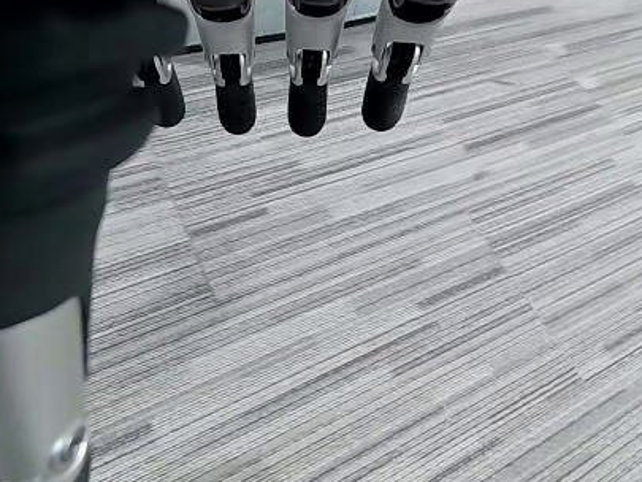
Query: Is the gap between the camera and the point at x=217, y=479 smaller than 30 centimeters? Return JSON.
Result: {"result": false}
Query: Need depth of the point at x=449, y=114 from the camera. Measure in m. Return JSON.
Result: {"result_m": 0.966}
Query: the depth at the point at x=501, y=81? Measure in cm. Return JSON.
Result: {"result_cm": 104.6}
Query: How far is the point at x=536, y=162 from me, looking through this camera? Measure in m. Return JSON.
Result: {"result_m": 0.964}
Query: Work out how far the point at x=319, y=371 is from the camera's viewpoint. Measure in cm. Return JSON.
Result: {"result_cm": 66.9}
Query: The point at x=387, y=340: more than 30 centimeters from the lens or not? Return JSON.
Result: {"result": true}
